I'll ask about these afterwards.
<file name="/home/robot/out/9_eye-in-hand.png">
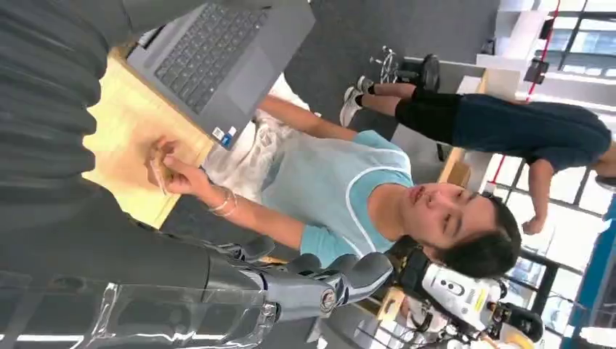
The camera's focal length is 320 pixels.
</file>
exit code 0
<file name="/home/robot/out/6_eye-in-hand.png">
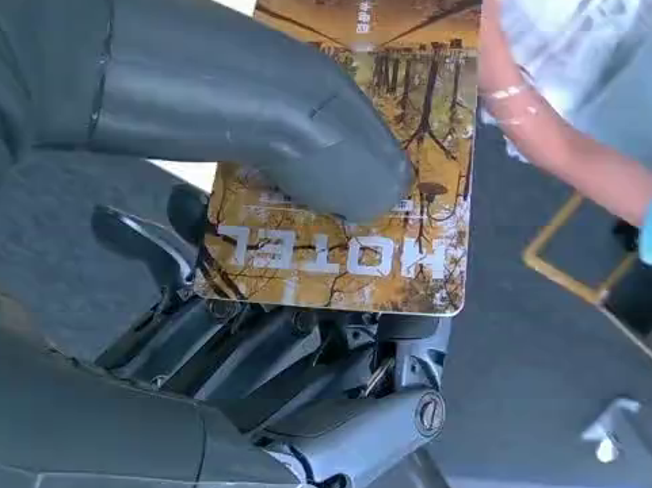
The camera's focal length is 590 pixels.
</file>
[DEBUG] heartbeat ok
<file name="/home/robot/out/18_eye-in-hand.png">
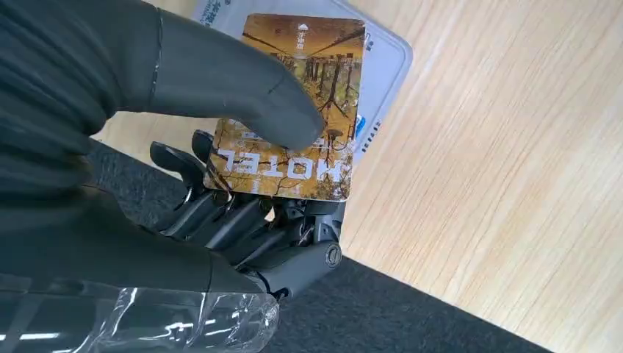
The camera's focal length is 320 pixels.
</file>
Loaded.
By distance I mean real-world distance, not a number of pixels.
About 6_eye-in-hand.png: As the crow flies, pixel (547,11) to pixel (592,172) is 10.0 in.
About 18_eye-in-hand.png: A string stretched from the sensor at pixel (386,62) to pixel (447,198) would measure 4.6 in.
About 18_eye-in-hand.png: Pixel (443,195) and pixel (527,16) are 5.6 in apart.
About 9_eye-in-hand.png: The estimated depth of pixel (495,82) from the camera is 95.7 in.
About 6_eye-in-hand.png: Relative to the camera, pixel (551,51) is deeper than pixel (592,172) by 5.2 in.
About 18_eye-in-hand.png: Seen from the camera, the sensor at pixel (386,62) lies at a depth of 7.8 in.
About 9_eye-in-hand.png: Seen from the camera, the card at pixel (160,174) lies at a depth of 19.9 in.
